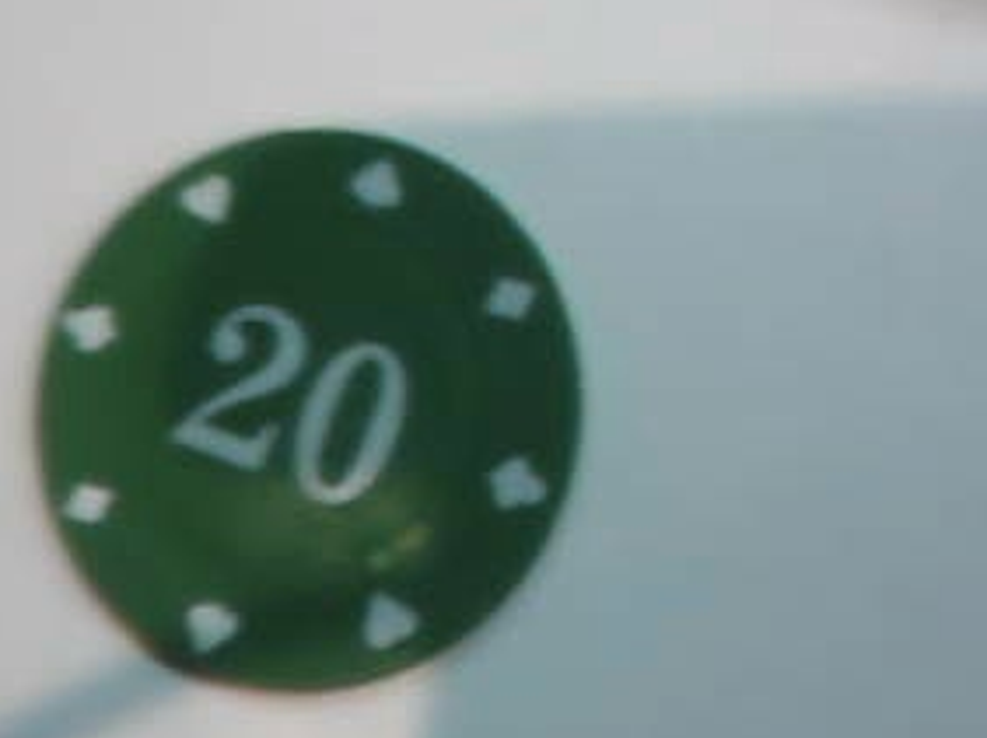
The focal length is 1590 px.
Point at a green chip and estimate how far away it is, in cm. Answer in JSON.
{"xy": [309, 372], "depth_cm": 11.1}
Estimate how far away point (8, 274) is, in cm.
11.8
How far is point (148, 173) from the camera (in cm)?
11.7
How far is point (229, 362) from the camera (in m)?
0.113
